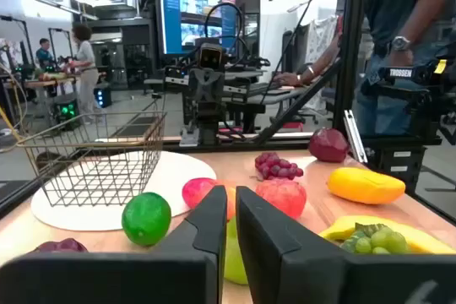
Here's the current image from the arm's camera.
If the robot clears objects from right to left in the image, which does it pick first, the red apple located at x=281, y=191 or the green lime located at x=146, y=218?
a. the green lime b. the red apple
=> b
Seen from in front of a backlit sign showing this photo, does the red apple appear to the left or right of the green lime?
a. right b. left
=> a
